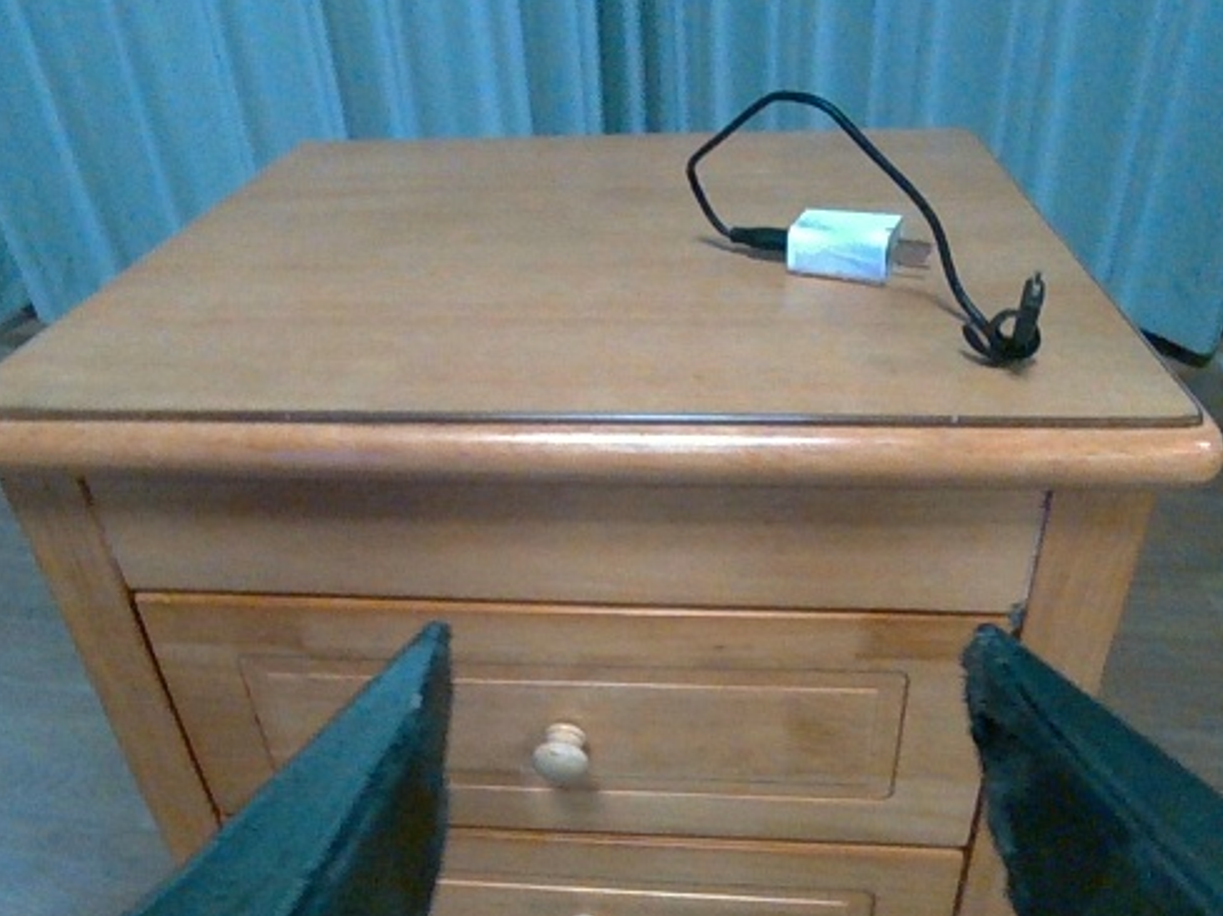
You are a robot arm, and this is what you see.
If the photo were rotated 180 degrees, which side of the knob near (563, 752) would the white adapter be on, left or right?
left
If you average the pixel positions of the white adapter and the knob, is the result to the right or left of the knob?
right
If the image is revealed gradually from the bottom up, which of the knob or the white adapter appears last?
the white adapter
